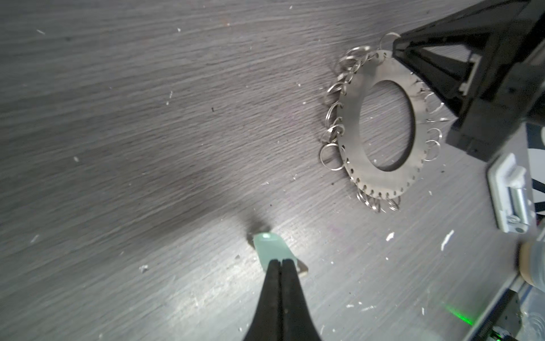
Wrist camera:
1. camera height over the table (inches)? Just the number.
6
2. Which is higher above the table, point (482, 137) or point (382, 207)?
point (482, 137)
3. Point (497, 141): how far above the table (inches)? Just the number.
3
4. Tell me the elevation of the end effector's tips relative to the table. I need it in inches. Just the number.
2
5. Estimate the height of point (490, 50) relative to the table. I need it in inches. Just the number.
3
